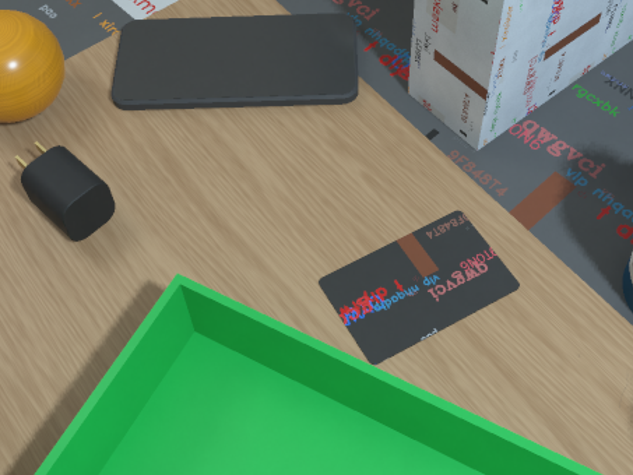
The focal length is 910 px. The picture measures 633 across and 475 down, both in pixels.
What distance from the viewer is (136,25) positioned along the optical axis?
0.551 metres

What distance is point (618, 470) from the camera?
40.4 cm

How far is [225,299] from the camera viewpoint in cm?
40.0

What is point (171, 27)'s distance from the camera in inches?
21.64

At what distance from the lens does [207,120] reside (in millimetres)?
519

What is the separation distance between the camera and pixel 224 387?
428 mm

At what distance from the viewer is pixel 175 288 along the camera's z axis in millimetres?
404

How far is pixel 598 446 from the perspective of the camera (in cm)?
41.0

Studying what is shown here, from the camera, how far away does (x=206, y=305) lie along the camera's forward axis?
409 millimetres
